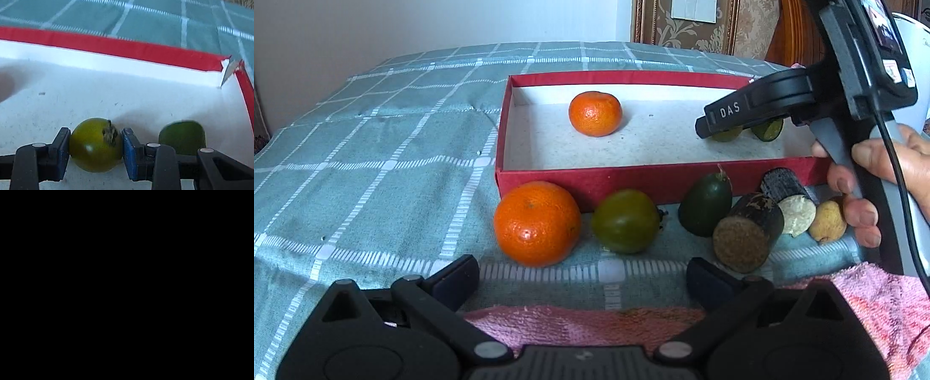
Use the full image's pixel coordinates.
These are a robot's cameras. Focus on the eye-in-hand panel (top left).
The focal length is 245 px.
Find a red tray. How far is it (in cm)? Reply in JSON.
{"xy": [85, 44], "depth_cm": 23.0}
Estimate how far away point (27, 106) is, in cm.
19.6
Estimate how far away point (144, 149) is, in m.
0.10
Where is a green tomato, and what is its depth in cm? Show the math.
Position in the image: (95, 144)
Opposite edges: (95, 118), (95, 172)
Span in the image = 172 - 118 = 54 px
Real span ≈ 3.0 cm
Distance = focal length · real span / span in the image = 245 · 3.0 / 54 = 13.6 cm
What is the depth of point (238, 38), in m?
0.33
